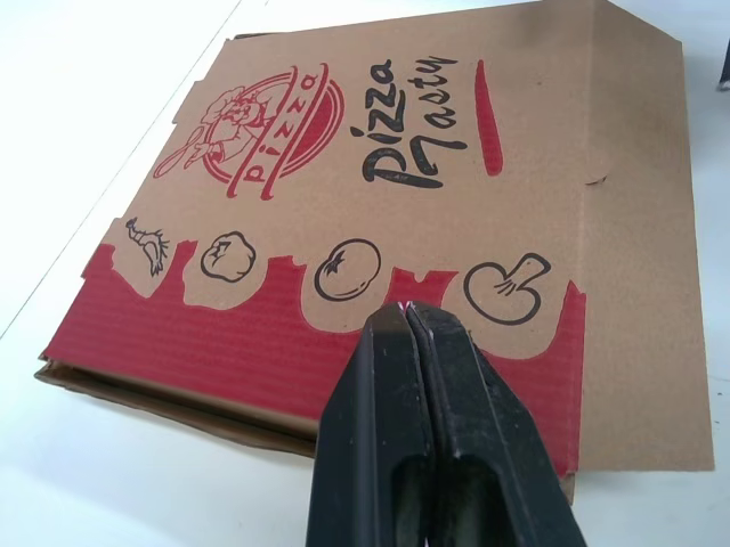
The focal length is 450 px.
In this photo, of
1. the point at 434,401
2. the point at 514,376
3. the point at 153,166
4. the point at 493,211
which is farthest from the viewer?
the point at 153,166

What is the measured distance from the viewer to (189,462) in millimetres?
174

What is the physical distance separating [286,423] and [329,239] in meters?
0.061

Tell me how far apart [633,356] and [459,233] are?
5.8 centimetres

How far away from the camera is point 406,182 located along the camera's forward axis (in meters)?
0.157

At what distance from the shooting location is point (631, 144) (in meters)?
0.144

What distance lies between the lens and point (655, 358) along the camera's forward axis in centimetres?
11.1

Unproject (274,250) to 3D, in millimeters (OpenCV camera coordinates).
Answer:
(-33, -9, 159)

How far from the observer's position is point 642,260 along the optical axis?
0.125 metres

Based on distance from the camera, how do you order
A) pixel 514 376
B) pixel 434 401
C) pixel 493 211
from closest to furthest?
pixel 434 401, pixel 514 376, pixel 493 211

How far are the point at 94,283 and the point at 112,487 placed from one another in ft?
0.266

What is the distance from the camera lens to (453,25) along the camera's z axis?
19.3 centimetres

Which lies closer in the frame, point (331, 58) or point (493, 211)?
point (493, 211)

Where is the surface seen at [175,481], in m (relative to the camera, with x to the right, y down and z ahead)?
(-0.074, 0.079, 0.172)

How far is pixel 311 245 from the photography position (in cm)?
15.5

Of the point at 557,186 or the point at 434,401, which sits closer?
the point at 434,401

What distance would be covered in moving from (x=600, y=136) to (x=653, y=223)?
0.034 meters

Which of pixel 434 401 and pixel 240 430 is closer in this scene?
pixel 434 401

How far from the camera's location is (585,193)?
13.4cm

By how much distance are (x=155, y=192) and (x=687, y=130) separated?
0.206 metres

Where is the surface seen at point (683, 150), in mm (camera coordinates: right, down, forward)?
(104, -41, 147)

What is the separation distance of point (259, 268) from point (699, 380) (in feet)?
0.426

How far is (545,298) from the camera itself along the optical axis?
0.120 meters
